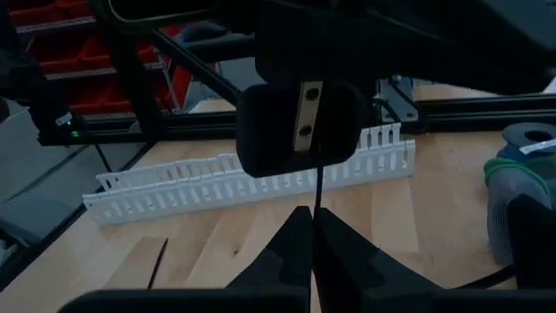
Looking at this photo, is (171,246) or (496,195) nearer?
(496,195)

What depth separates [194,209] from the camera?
405 mm

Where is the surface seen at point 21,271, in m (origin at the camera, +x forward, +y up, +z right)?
(0.368, -0.132, -0.295)

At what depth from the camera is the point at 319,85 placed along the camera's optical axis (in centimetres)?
14.2

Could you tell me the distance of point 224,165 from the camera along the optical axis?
421 mm

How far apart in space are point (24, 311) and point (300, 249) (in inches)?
14.92

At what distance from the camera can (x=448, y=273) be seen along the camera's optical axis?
0.273m

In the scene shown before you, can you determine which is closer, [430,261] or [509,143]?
[430,261]

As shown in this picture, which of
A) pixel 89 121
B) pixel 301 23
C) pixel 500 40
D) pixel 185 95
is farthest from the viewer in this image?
pixel 185 95

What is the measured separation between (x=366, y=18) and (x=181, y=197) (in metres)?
0.351

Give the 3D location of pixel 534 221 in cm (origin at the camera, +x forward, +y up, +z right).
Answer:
(22.3, -4.6, 18.1)

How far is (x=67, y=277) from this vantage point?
0.346 metres

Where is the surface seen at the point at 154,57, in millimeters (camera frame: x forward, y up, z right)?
(2165, 652, -815)

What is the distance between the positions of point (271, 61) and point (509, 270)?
25.8 cm

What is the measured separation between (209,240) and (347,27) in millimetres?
311

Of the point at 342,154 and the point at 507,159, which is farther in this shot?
the point at 507,159

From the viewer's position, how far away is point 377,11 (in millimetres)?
84

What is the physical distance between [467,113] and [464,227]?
0.720ft

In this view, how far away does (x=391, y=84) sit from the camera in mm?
506

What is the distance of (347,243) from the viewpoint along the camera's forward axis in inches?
2.99

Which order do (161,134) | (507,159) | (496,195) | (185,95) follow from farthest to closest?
1. (185,95)
2. (161,134)
3. (507,159)
4. (496,195)

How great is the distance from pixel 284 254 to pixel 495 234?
26.2 centimetres

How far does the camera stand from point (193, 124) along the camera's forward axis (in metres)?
0.598
